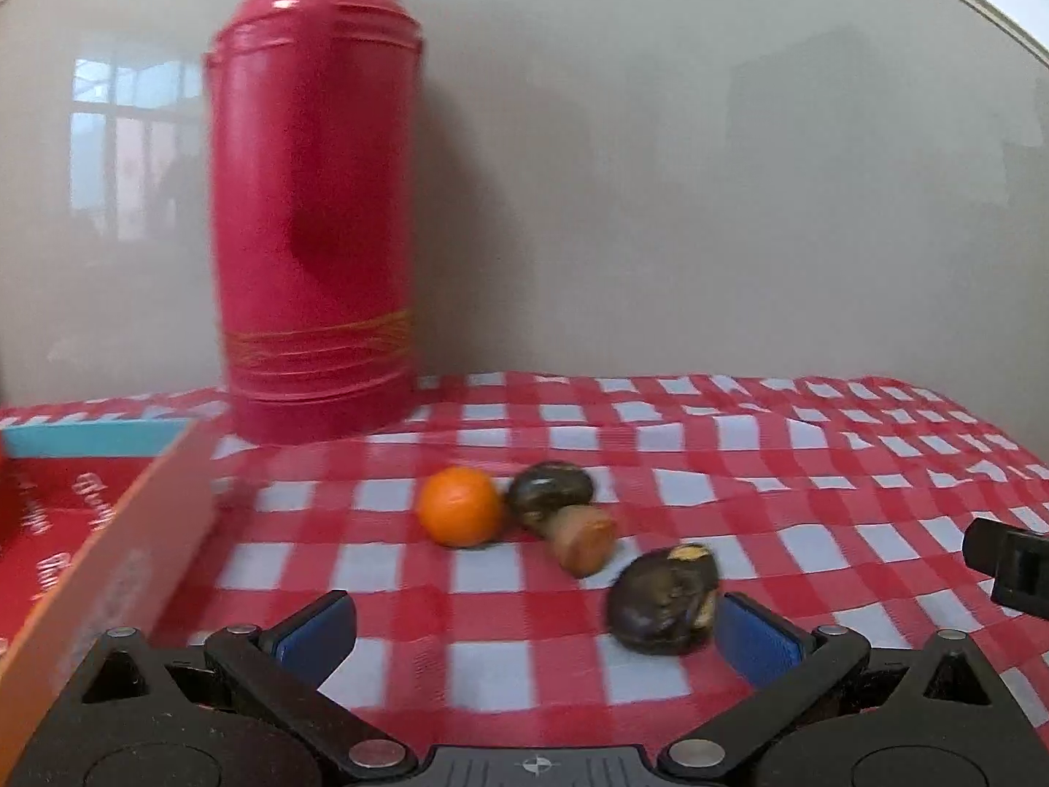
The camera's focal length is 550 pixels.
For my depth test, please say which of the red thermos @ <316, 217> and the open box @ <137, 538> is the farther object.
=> the red thermos
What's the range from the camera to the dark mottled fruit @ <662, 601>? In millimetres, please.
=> around 197 millimetres
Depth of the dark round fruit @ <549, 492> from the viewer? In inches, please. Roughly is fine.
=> around 10 inches
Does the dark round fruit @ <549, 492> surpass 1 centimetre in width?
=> yes
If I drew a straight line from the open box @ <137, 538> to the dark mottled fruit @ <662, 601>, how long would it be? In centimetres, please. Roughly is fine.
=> around 21 centimetres
